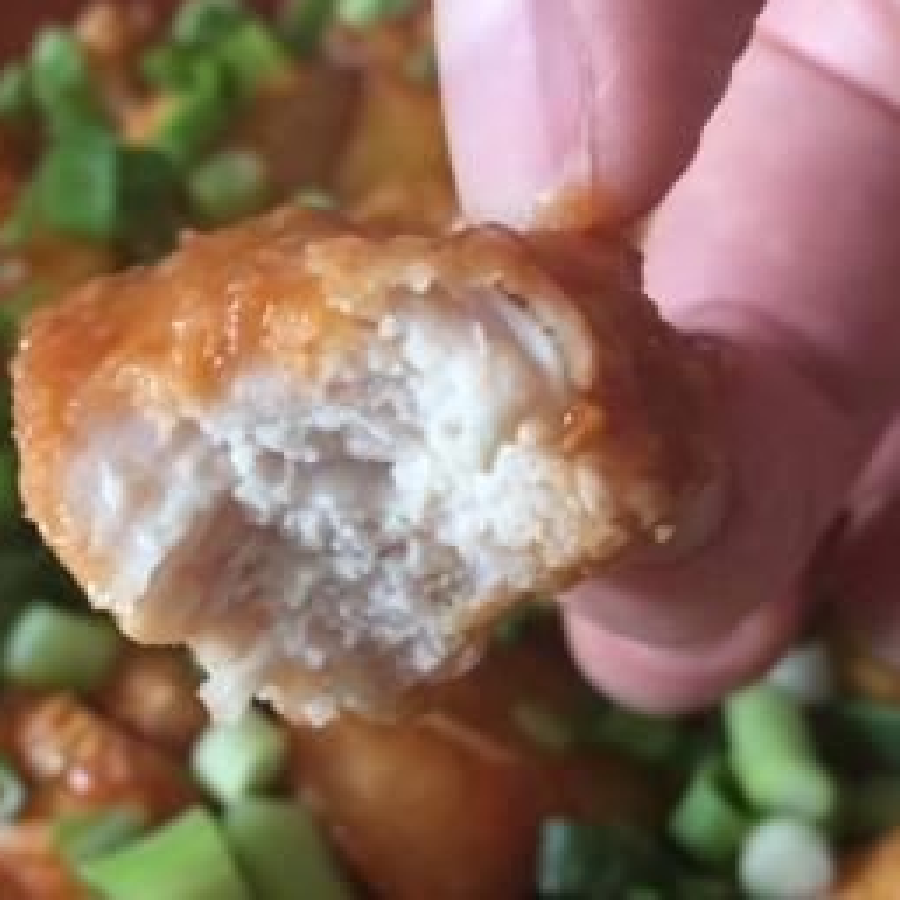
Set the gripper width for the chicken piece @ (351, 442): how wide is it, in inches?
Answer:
Approximately 1.5 in
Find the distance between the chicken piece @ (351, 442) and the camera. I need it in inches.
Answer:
Approximately 7.7 in
